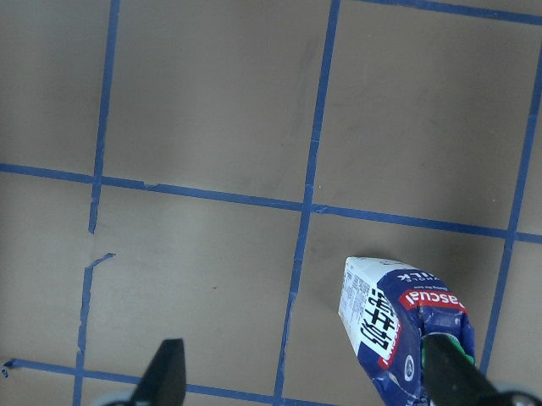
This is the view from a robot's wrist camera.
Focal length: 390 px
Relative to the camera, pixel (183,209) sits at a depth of 46 cm.
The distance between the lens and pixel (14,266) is 47 cm.
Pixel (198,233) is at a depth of 46 cm.
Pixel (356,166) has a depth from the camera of 45 cm.
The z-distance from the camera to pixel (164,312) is 47 cm.
